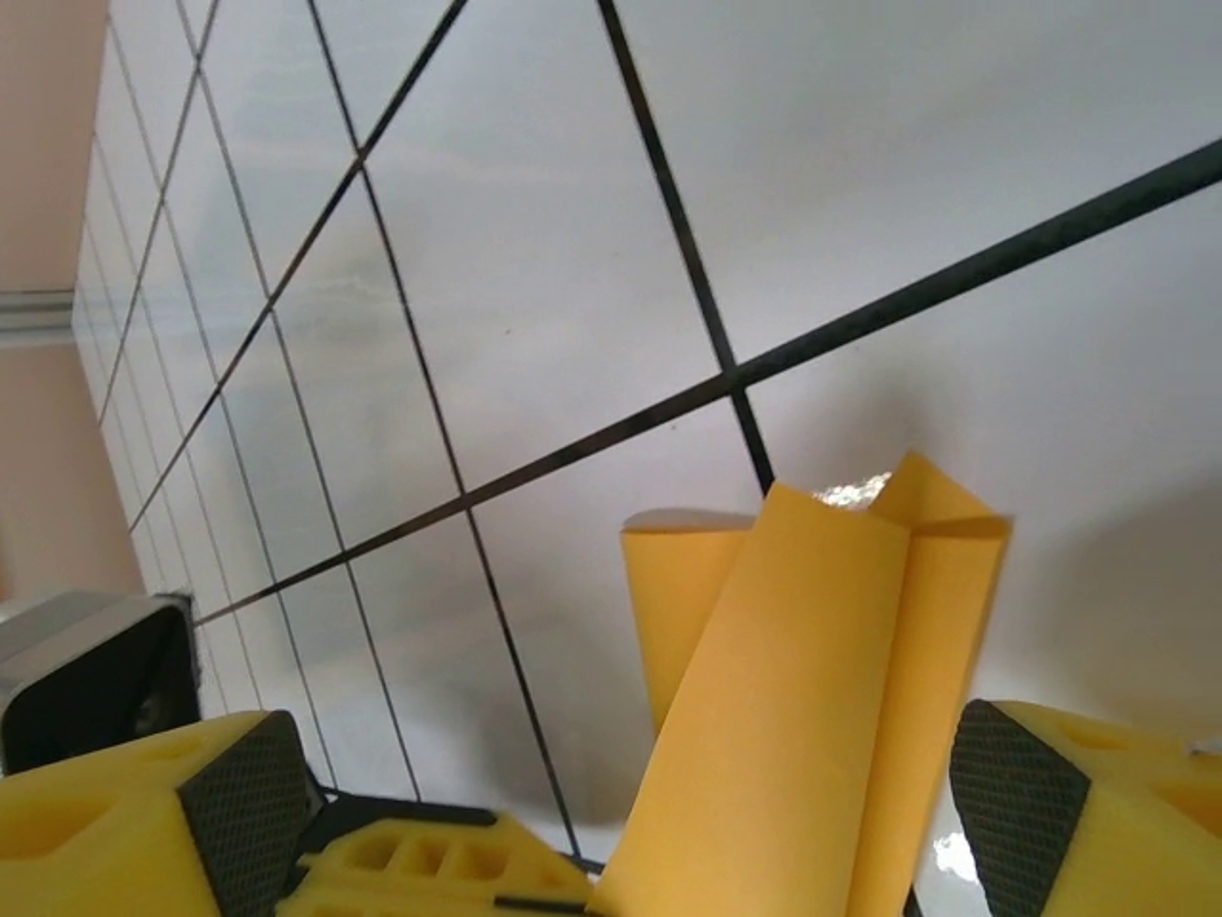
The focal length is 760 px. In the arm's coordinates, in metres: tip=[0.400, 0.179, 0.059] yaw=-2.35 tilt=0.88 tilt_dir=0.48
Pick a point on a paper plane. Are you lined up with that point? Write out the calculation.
Paper plane: at (821, 726)
Spot straight below the gripper: (785, 661)
Error right in the image ≈ 0.005 m
Error up in the image ≈ -0.011 m
Image right, in the arm's axes = (cos(yaw), sin(yaw)) = (cos(-2.35), sin(-2.35)) = (-0.703, -0.711)
Image up, in the arm's axes = (-sin(yaw), cos(yaw)) = (0.711, -0.703)
Move = error right · image right + error up · image up = 0.005 · (-0.703, -0.711) + (-0.011) · (0.711, -0.703) = (-0.011, 0.004) m
New position = tip + move = (0.400, 0.179) + (-0.011, 0.004) = (0.389, 0.183) m
Distance to move = √((-0.011)² + 0.004²) = 0.012 m
Lined up (within 0.02 m)? 0.012 < 0.02, so yes
